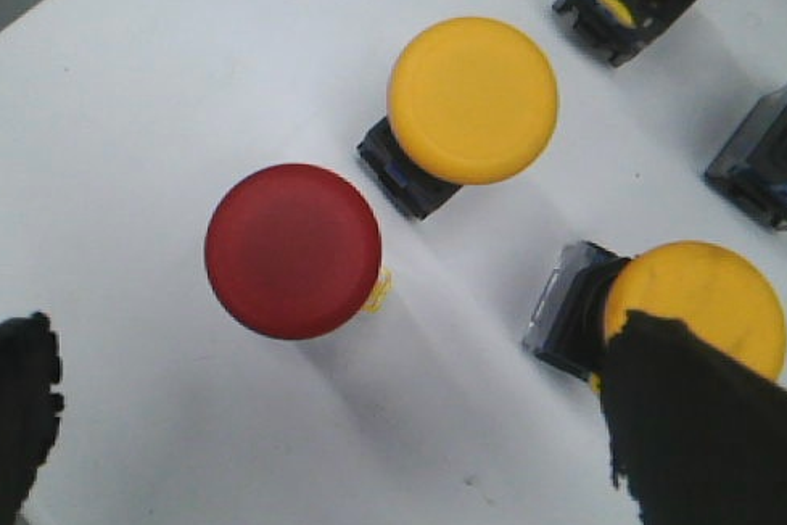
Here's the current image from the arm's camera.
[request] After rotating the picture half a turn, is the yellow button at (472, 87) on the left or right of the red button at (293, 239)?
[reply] left
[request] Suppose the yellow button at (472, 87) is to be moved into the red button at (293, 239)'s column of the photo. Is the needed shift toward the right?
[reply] no
